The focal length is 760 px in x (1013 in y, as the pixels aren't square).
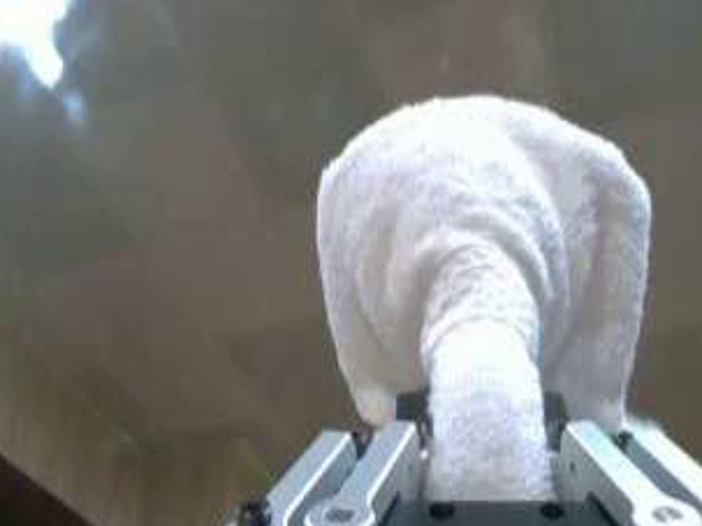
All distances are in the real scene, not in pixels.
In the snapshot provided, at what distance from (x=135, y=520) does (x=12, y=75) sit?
44.22 inches

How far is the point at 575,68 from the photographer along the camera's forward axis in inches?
48.65

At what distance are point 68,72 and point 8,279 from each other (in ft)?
1.77

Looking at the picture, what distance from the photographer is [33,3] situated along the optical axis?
1236 millimetres

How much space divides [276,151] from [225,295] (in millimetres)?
383

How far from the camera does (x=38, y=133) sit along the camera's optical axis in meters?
1.42

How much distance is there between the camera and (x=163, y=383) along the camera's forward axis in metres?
1.96

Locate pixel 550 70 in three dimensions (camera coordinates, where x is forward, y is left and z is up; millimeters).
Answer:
(1245, -344, 248)

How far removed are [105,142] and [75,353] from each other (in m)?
0.60

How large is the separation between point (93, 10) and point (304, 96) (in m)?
0.35

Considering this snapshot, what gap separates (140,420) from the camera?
207.9 centimetres

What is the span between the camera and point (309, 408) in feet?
6.58

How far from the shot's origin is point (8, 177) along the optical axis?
4.936ft

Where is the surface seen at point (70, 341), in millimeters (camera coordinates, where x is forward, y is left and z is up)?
(1857, 644, -131)

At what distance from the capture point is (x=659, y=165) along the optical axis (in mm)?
1369

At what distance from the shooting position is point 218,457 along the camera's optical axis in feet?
7.09

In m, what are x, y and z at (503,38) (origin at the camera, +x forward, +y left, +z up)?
(1.209, -0.255, 0.281)

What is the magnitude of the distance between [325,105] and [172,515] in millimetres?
1166
